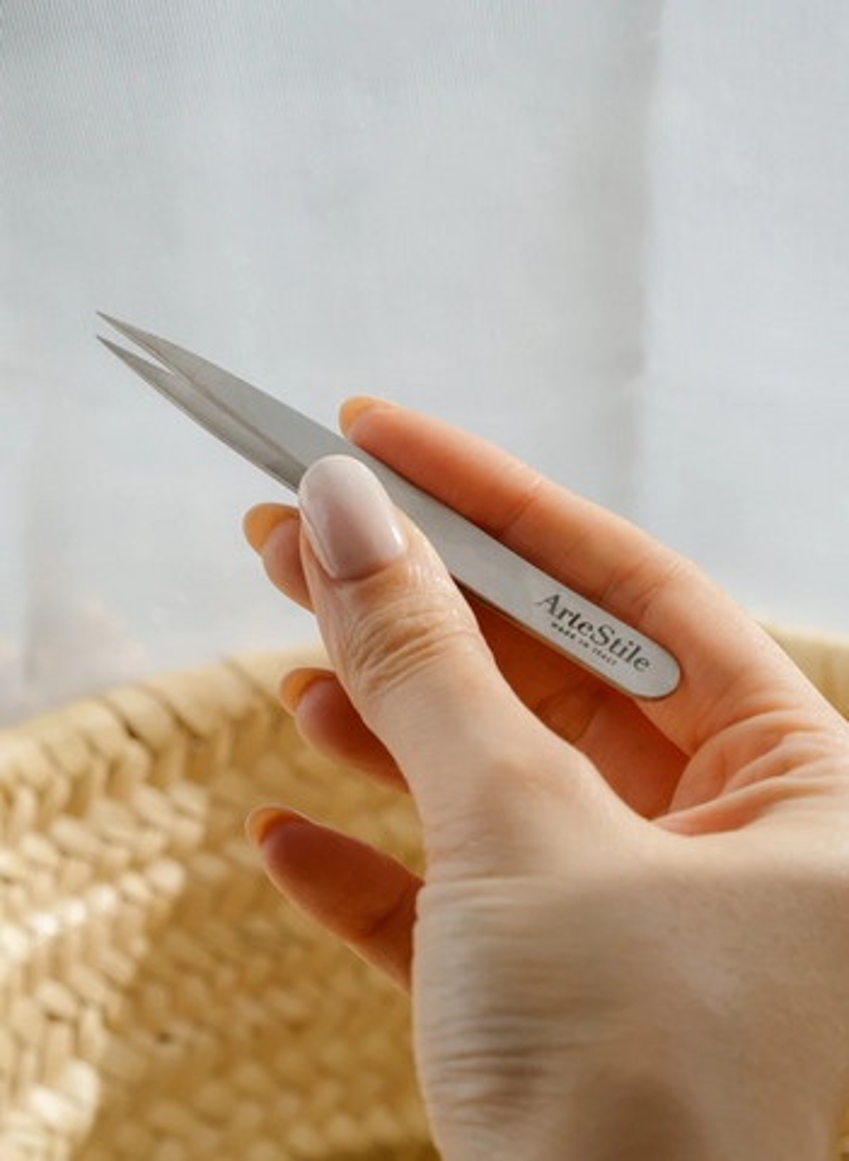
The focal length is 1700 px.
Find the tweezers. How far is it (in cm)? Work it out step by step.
Pixel: (441, 523)
Edge pixels: (102, 315), (673, 688)
Size in pixels = √((673 − 102)² + (688 − 315)²) = 682 px
True size ≈ 9.2 cm
Depth = focal length × true size ÷ size in pixels = 1700 × 9.2 ÷ 682 = 22.9 cm
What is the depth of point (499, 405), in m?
0.318
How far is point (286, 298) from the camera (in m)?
0.297
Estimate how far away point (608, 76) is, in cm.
30.3
